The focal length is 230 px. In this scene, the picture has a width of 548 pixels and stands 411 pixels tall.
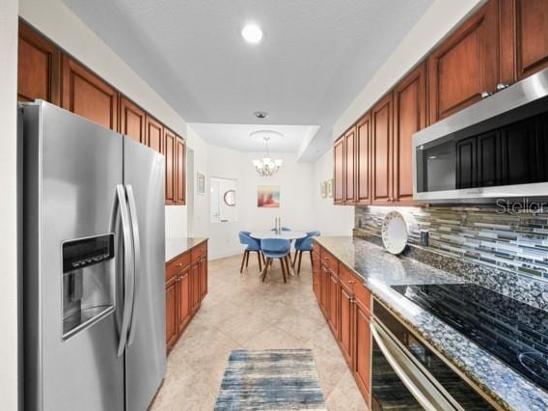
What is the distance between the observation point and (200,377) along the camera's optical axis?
1858 mm

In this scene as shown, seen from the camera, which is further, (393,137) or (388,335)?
(393,137)

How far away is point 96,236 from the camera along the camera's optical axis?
1052mm

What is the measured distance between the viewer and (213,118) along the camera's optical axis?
3189 mm

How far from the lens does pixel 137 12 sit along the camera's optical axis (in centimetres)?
144

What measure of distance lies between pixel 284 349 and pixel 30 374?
182 cm

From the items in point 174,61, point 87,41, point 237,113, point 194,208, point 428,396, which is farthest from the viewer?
point 194,208

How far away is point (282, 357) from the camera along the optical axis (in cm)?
207

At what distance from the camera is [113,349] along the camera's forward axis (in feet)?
3.79

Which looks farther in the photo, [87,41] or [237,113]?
[237,113]

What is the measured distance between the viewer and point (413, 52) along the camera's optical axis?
1.53 meters

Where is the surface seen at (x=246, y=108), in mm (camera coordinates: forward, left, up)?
(2865, 329, 1179)

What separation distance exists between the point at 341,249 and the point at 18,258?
2.19m

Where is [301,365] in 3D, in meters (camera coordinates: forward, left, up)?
(1.97, -0.24, -1.35)

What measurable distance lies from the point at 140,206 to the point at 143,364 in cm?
94

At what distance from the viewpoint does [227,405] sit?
1601 millimetres

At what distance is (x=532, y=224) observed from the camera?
1070mm

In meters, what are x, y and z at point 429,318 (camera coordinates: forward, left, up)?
(0.93, -0.63, -0.46)

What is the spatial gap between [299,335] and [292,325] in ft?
0.67

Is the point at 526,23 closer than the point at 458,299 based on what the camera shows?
Yes

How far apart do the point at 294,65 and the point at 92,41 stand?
1.45 metres

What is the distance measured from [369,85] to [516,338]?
85.0 inches

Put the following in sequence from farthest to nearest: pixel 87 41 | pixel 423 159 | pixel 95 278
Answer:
1. pixel 87 41
2. pixel 423 159
3. pixel 95 278
